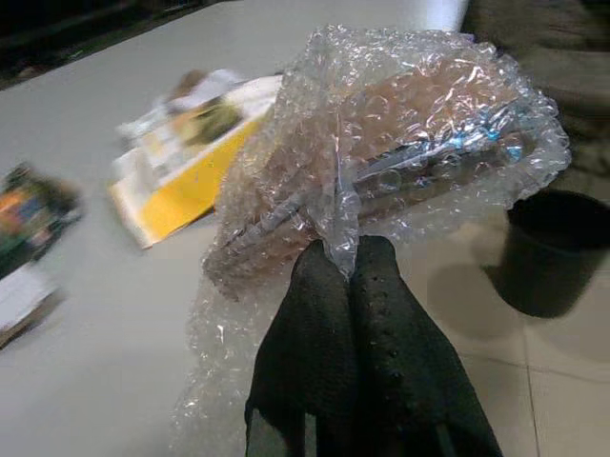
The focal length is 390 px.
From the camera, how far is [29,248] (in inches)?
10.83

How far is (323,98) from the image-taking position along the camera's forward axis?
11.0 centimetres

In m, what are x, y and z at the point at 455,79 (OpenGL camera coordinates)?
(0.039, 0.039, -0.102)

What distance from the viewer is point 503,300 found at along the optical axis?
990 mm

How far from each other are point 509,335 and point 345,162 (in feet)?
3.22

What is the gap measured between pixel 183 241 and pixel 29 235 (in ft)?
0.36

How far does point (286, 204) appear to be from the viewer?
10.7cm

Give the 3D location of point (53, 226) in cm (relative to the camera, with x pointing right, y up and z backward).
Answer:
(-19.5, 0.2, -29.5)

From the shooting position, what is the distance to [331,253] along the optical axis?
0.09 meters

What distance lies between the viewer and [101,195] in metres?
0.34

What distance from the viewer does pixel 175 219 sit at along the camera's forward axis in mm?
280

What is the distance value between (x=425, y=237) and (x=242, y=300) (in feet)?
0.23

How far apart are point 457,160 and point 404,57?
0.03 meters

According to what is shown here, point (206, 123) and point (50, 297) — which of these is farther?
point (206, 123)

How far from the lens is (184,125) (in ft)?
1.03

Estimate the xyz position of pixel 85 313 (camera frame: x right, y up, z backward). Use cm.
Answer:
(-13.6, -5.2, -23.5)

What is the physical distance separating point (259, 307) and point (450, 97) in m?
0.10

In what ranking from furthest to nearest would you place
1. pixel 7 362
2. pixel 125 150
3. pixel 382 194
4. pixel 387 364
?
pixel 125 150, pixel 7 362, pixel 382 194, pixel 387 364

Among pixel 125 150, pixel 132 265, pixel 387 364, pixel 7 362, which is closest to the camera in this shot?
pixel 387 364

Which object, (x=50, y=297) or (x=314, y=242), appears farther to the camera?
(x=50, y=297)

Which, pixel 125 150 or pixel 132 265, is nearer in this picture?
pixel 132 265

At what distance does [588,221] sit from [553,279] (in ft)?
0.59

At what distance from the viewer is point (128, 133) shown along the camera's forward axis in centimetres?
39.6
